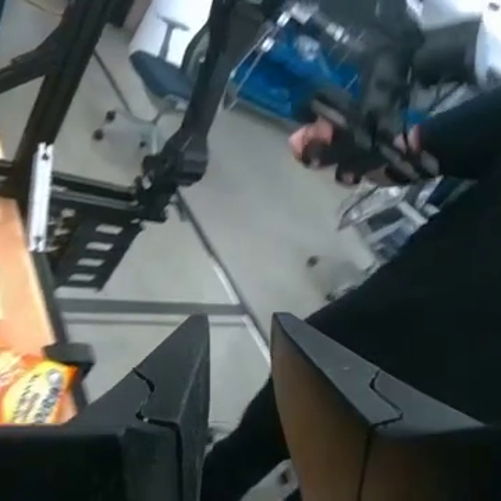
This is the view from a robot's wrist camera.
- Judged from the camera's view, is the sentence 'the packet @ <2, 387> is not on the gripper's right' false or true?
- true
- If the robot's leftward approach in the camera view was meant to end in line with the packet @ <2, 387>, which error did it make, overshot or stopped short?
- stopped short
